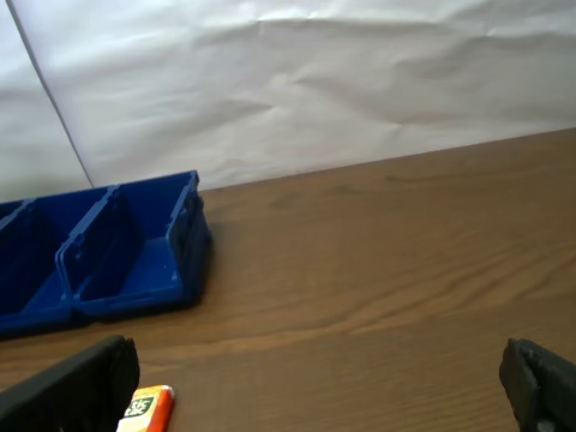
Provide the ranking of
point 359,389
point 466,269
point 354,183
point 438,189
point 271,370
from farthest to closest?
point 354,183
point 438,189
point 466,269
point 271,370
point 359,389

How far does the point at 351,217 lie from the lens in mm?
480

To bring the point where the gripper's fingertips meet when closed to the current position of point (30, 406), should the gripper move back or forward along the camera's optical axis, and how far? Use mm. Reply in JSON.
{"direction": "back", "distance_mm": 29}

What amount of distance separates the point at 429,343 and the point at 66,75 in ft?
1.768

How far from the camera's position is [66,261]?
35.9 centimetres

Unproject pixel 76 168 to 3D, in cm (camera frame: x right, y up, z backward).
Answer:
(-30.2, 6.8, -59.2)

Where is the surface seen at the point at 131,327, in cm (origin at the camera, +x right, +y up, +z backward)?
(-14.6, -10.4, -38.1)

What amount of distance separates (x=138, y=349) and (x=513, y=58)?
0.596m

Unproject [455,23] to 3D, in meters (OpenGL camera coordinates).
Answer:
(0.226, 0.260, -0.511)

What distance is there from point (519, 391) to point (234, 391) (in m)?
0.245

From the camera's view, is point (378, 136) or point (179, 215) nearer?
point (179, 215)

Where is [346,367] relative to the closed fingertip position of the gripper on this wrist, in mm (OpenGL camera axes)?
(35, -83, -193)

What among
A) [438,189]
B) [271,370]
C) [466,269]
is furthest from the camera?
[438,189]

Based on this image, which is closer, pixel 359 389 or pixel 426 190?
pixel 359 389

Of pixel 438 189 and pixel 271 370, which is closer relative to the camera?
pixel 271 370

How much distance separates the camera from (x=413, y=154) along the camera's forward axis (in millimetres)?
598

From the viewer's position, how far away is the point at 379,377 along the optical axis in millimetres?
279

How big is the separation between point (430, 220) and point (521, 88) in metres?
0.290

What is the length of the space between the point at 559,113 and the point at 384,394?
55.4 cm

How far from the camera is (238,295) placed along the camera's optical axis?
0.391m

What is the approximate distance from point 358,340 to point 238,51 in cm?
39.7

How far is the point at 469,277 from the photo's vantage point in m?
0.351

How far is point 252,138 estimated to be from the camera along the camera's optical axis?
1.894 feet

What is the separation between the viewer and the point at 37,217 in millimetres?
478

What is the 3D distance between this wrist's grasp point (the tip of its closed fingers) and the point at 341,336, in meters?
0.234

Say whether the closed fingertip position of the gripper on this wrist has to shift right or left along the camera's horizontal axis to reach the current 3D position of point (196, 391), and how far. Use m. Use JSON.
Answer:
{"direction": "left", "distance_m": 0.078}

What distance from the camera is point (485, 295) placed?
327 millimetres
